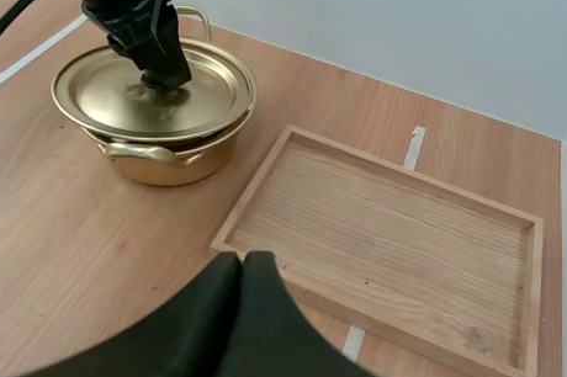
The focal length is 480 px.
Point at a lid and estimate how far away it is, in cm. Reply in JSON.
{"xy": [100, 93], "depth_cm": 41.1}
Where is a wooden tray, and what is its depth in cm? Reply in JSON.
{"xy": [428, 265], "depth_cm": 40.9}
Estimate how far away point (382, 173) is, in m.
0.469
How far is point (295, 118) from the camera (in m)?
0.529
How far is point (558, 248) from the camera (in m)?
0.447
